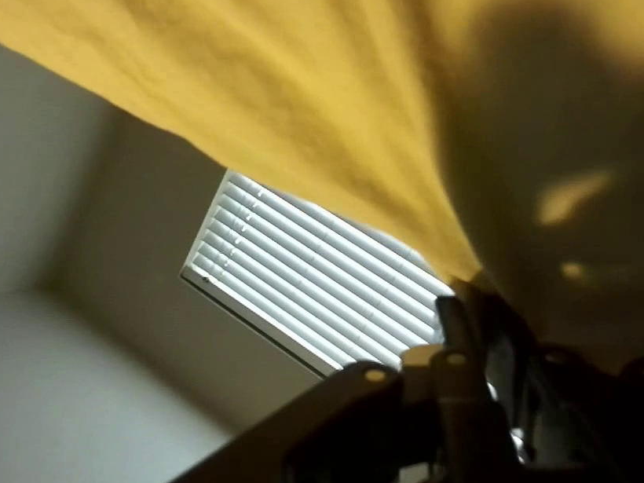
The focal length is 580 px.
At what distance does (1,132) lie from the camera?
5.362ft

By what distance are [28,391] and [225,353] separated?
53.6cm

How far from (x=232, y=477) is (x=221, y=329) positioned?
1.78 m

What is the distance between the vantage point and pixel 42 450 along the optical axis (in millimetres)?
1503

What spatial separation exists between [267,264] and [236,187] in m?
0.25

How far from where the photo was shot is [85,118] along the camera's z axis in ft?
6.01

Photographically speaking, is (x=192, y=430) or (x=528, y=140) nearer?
(x=528, y=140)

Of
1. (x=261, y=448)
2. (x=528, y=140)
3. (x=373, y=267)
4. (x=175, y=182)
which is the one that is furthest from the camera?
(x=175, y=182)

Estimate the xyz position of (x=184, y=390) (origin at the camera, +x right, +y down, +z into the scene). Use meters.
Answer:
(-0.439, 0.483, 1.892)

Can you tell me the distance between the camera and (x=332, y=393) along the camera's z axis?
0.365ft

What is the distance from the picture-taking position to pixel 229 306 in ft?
5.92

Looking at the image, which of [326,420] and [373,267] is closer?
[326,420]

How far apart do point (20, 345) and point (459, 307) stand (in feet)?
6.12

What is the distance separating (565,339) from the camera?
0.459ft

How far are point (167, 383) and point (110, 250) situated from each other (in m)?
0.49

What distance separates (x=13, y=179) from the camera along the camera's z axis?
1742mm

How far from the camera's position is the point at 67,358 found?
70.45 inches

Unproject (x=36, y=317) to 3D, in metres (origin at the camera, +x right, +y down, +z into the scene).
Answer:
(-0.887, 0.240, 1.880)

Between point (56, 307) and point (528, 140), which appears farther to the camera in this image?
point (56, 307)

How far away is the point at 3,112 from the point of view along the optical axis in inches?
63.35

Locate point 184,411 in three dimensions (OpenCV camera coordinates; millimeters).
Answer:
(-421, 529, 1813)

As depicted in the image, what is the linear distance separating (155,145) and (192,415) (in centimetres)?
85.3

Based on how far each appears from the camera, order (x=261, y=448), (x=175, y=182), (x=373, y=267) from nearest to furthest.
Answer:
(x=261, y=448), (x=373, y=267), (x=175, y=182)
